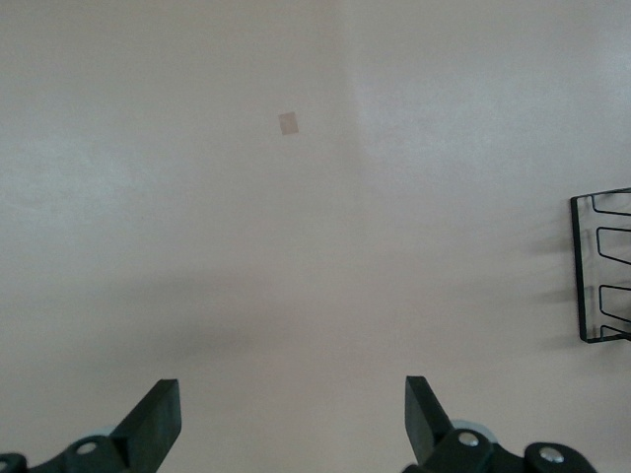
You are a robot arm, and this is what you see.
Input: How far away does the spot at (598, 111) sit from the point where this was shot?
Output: Approx. 55.0 cm
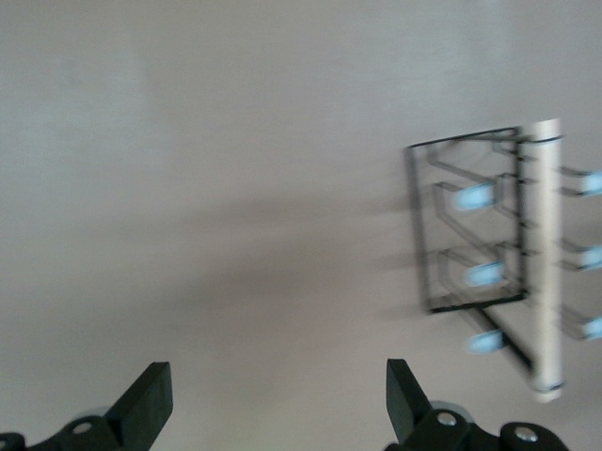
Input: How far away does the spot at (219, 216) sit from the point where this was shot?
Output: Approx. 48.2 cm
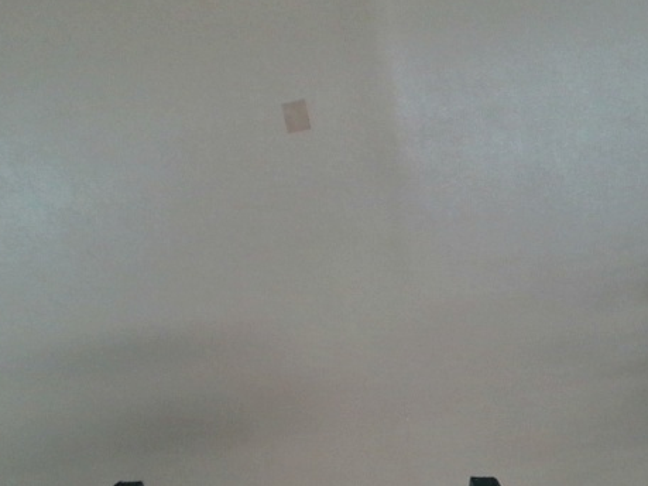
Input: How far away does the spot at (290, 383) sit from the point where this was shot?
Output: Approx. 56.9 cm
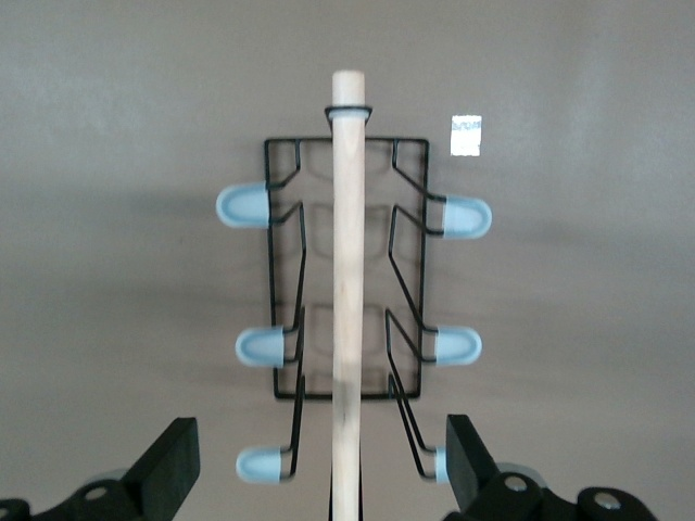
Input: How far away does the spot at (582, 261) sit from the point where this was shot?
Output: Approx. 36.4 cm
